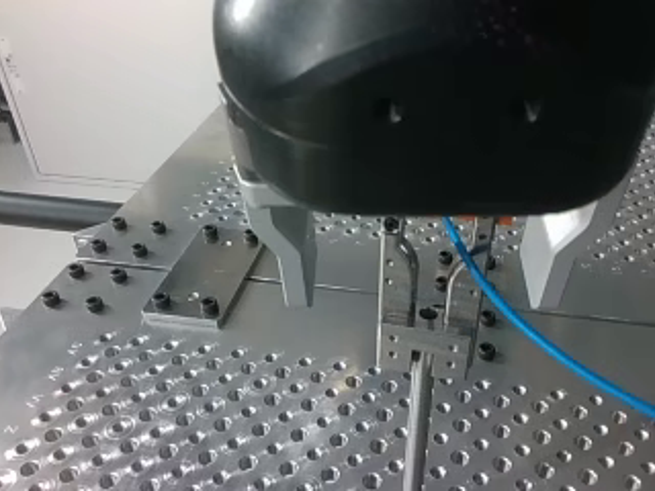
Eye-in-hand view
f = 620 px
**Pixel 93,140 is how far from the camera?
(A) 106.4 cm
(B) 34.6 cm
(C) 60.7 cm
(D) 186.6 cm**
(D)

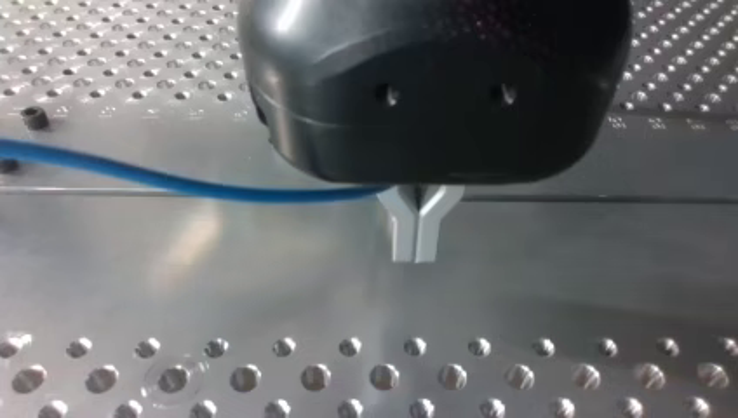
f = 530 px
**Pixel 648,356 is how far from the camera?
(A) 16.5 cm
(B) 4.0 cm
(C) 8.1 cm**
(A)

